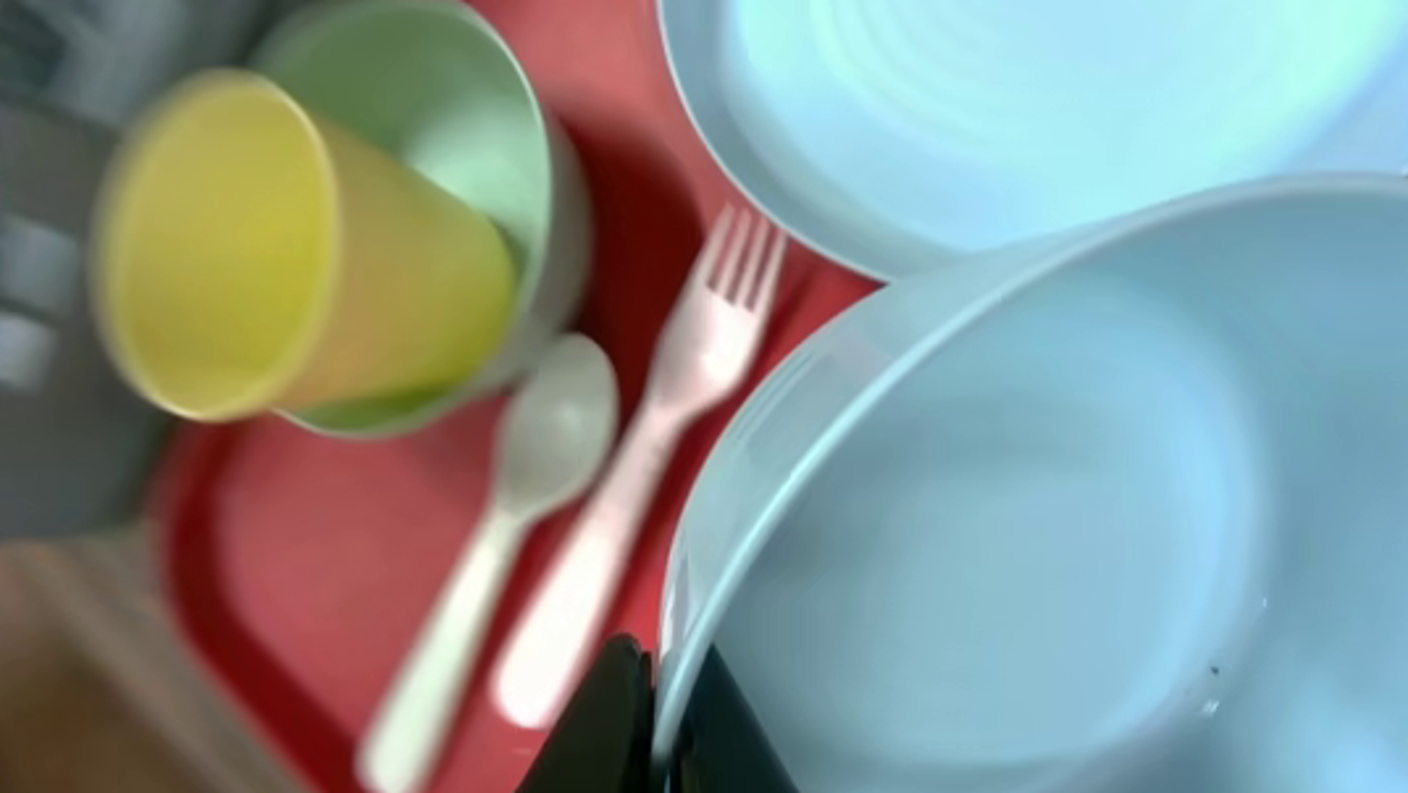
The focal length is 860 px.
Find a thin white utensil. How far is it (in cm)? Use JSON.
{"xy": [713, 329], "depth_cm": 22.7}
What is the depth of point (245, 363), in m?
0.22
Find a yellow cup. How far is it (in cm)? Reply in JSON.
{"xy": [271, 274], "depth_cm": 22.9}
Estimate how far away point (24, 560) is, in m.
0.36
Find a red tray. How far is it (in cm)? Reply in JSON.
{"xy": [316, 523], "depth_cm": 28.9}
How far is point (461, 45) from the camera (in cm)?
22.8
